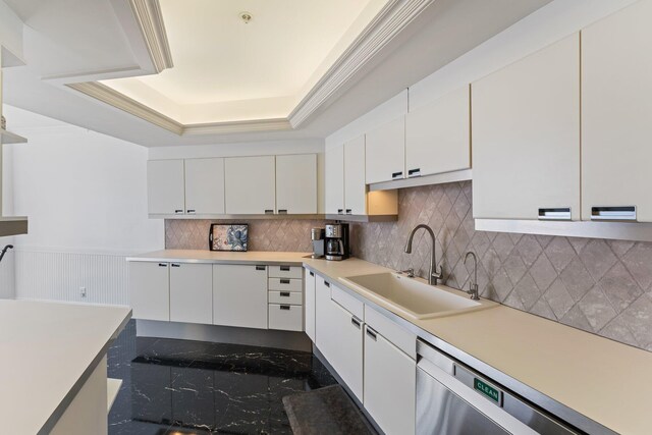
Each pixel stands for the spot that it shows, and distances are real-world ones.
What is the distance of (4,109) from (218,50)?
4101mm

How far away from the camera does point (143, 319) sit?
3.47 m

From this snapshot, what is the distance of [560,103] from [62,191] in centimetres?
559

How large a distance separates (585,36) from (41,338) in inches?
89.6

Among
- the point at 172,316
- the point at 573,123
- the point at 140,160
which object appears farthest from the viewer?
the point at 140,160

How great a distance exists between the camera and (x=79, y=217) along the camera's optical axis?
429 cm

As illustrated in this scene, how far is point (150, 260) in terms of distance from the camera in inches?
133

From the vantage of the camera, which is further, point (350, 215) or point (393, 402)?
point (350, 215)

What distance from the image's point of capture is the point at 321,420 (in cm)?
206

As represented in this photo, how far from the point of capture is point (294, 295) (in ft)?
10.1

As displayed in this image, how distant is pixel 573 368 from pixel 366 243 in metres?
2.22

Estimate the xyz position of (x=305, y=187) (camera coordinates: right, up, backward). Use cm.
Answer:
(-24, 34, -348)

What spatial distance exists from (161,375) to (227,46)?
9.08ft

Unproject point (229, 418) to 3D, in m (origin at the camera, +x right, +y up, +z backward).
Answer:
(-0.66, -1.39, -2.11)

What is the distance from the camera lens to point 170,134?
323cm

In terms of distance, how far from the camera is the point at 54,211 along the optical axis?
14.3ft

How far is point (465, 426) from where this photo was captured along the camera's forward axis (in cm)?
115

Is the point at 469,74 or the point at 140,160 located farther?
the point at 140,160

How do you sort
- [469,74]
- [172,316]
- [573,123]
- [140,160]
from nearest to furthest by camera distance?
[573,123] < [469,74] < [172,316] < [140,160]

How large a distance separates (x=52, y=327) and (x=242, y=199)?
2382mm

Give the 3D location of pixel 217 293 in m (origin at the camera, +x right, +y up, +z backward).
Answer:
(-1.16, -0.82, -3.27)

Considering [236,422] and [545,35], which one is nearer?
[545,35]

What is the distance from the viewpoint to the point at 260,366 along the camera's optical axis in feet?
9.25
